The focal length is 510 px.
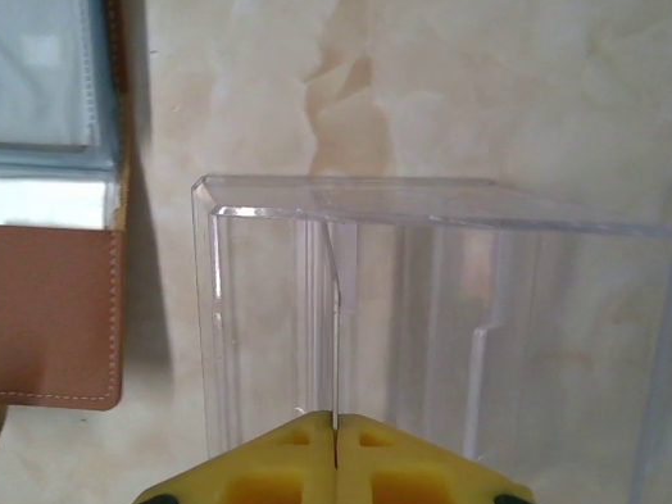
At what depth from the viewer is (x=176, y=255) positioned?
0.169 meters

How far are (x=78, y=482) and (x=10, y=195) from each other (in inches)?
4.46

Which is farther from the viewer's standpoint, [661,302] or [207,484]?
[661,302]

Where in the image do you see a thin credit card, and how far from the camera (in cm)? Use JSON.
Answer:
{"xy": [336, 322], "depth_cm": 17.3}

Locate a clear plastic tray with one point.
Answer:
[437,213]

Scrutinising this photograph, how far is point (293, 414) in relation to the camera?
182 mm

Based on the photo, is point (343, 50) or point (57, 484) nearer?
point (343, 50)

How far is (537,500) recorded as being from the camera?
0.618ft

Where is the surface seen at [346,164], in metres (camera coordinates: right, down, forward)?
(0.003, -0.028, 0.160)

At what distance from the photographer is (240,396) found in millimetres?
181

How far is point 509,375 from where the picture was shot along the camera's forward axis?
0.577 ft

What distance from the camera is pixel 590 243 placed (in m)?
0.164

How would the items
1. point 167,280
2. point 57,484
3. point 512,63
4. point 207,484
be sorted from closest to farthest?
1. point 207,484
2. point 512,63
3. point 167,280
4. point 57,484

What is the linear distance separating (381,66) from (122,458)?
0.552 ft

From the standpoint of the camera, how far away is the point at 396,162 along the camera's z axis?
159mm

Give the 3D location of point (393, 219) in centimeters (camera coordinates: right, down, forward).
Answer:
(1.8, -1.0, 16.2)

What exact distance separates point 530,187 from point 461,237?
2.7 cm

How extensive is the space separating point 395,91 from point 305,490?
12.1cm

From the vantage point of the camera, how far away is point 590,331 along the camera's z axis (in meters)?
0.171
